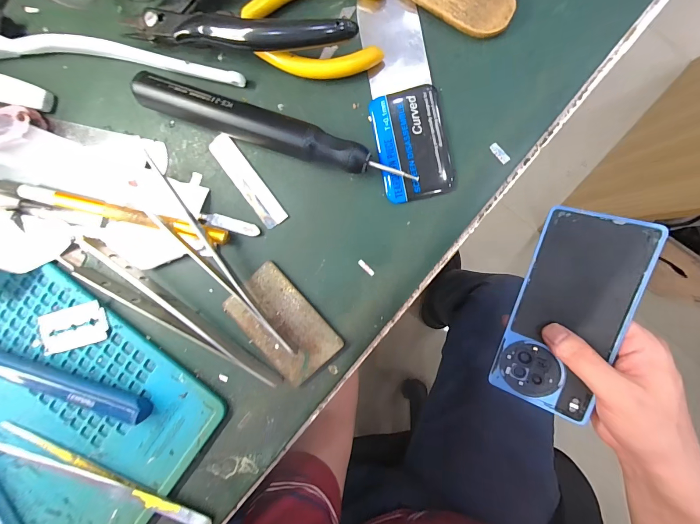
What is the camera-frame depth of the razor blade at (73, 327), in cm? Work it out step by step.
Edges: (38, 340), (108, 320)
Actual size parallel to the image plane ~ 4.1 cm
Apparent size = sqrt((108 - 38)**2 + (340 - 320)**2) = 73 px
Focal length ~ 310 px
Depth = focal length * actual size / apparent size = 310 * 4.1 / 73 = 17.4 cm
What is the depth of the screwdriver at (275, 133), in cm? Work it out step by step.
Edges: (131, 84), (416, 178)
Actual size parallel to the image plane ~ 15.1 cm
Apparent size = sqrt((416 - 131)**2 + (178 - 84)**2) = 300 px
Depth = focal length * actual size / apparent size = 310 * 15.1 / 300 = 15.6 cm
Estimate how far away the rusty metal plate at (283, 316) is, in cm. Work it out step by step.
Edges: (246, 282), (321, 367)
Actual size parallel to the image plane ~ 6.0 cm
Apparent size = sqrt((321 - 246)**2 + (367 - 282)**2) = 113 px
Depth = focal length * actual size / apparent size = 310 * 6.0 / 113 = 16.5 cm
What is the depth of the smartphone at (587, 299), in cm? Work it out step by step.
Edges: (612, 215), (531, 403)
Actual size parallel to the image plane ~ 16.3 cm
Apparent size = sqrt((612 - 531)**2 + (403 - 215)**2) = 205 px
Depth = focal length * actual size / apparent size = 310 * 16.3 / 205 = 24.6 cm
